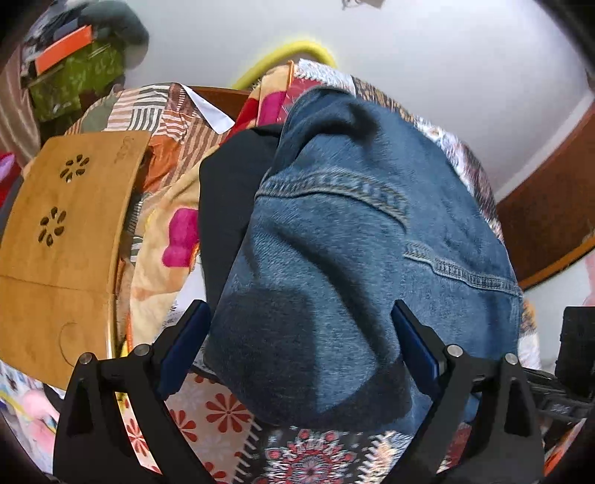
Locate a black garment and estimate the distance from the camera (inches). <227, 201>, 6.9in
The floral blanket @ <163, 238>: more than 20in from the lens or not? no
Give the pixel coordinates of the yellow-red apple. not in this picture
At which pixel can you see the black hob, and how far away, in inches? not in view
